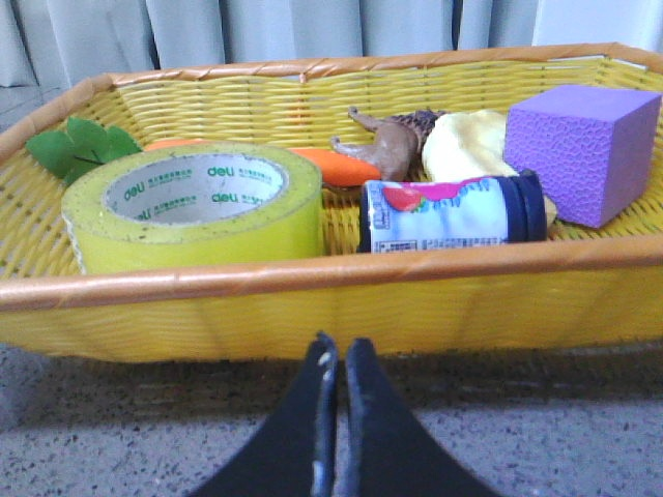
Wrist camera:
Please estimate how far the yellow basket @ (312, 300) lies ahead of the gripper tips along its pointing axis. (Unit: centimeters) 4.1 cm
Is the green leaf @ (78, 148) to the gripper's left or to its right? Left
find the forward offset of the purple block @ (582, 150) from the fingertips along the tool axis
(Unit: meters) 0.164 m
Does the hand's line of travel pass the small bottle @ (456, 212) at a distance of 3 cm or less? No
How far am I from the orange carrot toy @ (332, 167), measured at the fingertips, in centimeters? 20.5 cm
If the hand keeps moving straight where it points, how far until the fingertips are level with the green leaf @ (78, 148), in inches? 7.7 in
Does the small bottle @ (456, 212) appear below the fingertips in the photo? No
